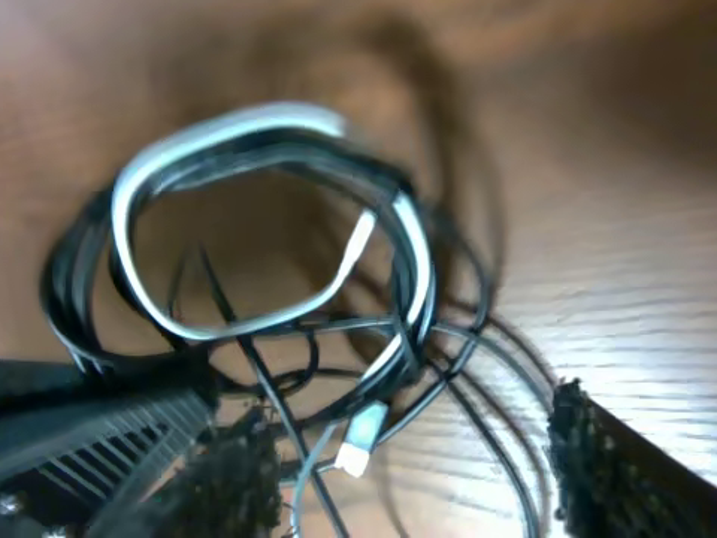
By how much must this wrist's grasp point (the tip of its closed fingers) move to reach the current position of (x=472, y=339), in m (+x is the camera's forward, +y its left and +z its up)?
(0.096, -0.038, 0.006)

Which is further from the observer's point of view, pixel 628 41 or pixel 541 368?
pixel 541 368

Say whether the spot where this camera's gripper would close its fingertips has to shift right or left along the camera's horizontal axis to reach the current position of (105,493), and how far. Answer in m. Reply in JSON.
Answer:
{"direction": "left", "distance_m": 0.088}

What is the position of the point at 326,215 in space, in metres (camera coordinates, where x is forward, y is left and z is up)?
(0.224, 0.014, 0.024)

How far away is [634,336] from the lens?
15.7 cm

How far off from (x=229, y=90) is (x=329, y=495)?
21.2 centimetres

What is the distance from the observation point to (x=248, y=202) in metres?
0.25

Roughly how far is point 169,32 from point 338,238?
0.498ft

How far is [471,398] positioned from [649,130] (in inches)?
4.65

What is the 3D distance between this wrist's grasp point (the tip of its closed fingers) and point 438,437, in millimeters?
123

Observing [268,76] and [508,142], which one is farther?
[268,76]

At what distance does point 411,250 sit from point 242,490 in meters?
0.12

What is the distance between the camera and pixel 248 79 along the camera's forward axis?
238 mm

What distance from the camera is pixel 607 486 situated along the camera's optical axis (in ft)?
0.21

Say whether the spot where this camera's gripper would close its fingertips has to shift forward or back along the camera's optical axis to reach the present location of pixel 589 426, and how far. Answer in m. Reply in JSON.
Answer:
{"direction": "back", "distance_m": 0.020}

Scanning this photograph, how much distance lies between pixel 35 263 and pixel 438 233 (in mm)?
351

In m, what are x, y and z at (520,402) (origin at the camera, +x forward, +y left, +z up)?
(0.184, -0.063, -0.052)

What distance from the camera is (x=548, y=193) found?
0.543ft

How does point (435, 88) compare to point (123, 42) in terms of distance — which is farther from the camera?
point (123, 42)

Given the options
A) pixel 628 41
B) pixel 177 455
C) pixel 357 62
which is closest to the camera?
pixel 628 41

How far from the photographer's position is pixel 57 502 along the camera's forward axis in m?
0.15

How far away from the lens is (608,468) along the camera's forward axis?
0.07m

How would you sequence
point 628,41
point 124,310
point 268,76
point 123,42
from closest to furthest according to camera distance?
point 628,41 → point 268,76 → point 123,42 → point 124,310

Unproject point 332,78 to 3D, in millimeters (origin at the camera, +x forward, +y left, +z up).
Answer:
(210, 11, 82)

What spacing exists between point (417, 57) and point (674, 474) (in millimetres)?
168

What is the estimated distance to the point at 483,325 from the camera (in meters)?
0.19

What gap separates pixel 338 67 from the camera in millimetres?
208
